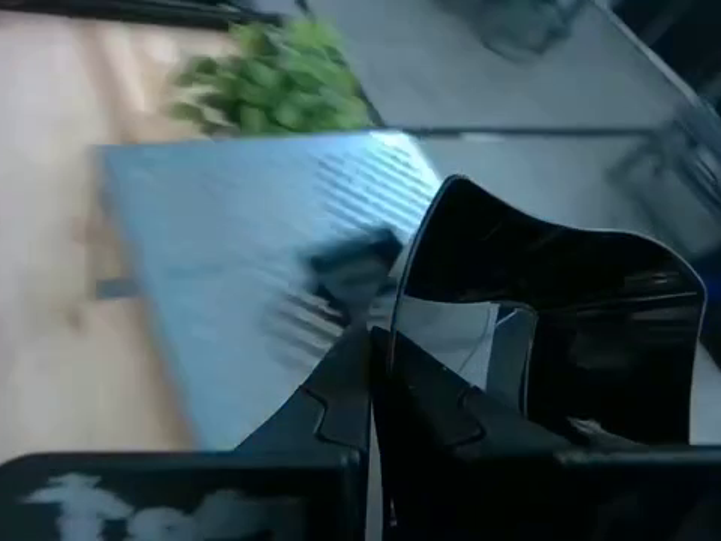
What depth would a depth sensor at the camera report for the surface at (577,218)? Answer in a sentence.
The distance from the camera to the surface at (577,218) is 230.9 centimeters.

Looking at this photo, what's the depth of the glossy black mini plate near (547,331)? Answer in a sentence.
The scene depth at the glossy black mini plate near (547,331) is 17.1 centimeters.

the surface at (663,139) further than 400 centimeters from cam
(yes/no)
No

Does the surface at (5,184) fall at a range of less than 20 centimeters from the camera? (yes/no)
No

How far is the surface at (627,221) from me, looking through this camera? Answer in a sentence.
The surface at (627,221) has a depth from the camera of 248.1 centimeters.

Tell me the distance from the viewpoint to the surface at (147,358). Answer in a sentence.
From the lens, the surface at (147,358) is about 35.6 centimeters away.

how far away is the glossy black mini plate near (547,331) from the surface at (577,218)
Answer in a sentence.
The segment joining the surface at (577,218) and the glossy black mini plate near (547,331) has a length of 234.7 centimeters.

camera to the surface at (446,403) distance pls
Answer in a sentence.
The camera is separated from the surface at (446,403) by 7.0 centimeters.

